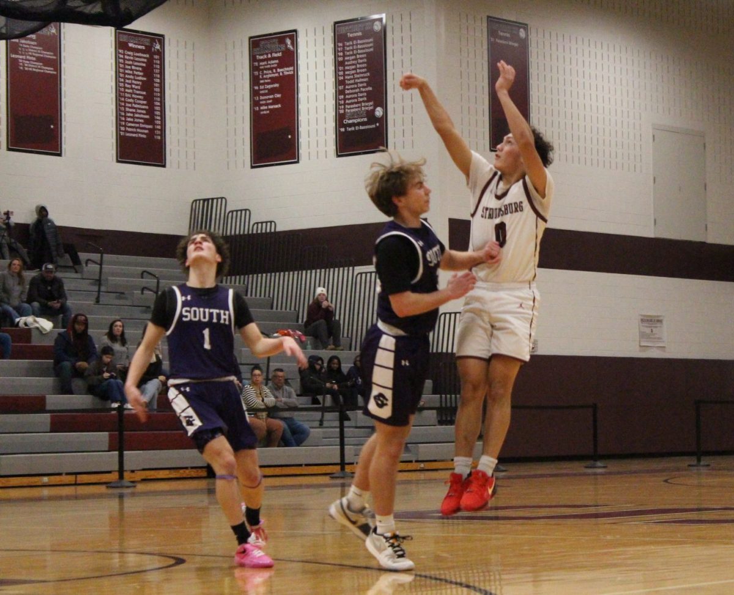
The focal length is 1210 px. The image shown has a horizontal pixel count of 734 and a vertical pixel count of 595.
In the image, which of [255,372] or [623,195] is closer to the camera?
[255,372]

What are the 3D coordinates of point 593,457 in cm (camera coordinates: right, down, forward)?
(376, 266, 2017)

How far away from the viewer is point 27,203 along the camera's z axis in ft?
66.1

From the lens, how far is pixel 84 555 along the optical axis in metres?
6.76

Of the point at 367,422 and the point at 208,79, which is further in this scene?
the point at 208,79

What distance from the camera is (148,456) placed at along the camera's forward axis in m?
15.1

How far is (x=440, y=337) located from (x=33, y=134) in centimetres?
759

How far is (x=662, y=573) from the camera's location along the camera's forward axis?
536 centimetres

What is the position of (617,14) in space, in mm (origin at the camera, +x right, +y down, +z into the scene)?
(4578, -5164, 22156)

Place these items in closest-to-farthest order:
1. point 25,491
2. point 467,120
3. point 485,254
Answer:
1. point 485,254
2. point 25,491
3. point 467,120

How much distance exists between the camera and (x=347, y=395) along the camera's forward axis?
58.1 ft

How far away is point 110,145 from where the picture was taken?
2105 cm

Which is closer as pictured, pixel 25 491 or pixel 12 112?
pixel 25 491

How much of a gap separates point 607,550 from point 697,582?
1375mm

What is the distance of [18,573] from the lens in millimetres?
5973

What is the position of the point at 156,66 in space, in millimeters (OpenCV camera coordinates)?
(-3748, -4124, 21625)

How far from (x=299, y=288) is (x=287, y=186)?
1.80 metres

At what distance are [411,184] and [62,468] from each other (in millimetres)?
9458

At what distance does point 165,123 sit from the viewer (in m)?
21.6

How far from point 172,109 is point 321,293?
4.82 metres

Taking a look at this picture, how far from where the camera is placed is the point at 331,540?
7.41 m

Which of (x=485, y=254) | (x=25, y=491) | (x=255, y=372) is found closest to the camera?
(x=485, y=254)

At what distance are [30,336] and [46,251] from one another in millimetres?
2728
